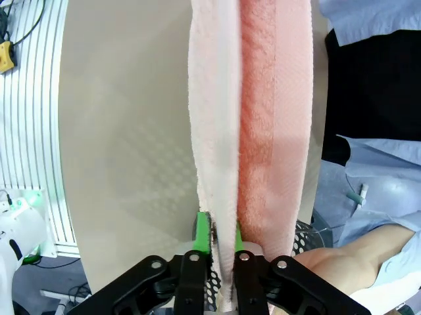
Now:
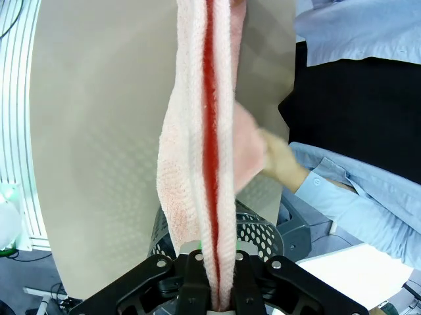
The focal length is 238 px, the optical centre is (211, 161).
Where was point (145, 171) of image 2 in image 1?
[184, 178]
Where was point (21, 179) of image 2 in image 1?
[46, 185]
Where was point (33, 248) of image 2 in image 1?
[58, 254]
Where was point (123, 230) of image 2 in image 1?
[159, 237]
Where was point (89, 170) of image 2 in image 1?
[124, 177]
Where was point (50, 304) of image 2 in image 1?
[68, 307]
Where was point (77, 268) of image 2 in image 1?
[108, 276]
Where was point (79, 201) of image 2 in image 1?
[113, 209]
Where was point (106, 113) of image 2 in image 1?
[144, 119]
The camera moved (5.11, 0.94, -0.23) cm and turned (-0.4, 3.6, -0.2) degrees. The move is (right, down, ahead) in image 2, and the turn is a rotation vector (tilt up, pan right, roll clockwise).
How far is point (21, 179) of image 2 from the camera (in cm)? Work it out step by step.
In image 1: (46, 185)
Lens distortion: too large to triangulate
Depth: about 54.5 cm
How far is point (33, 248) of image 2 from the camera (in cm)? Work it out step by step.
In image 1: (58, 254)
Lens distortion: too large to triangulate
Depth: about 59.8 cm
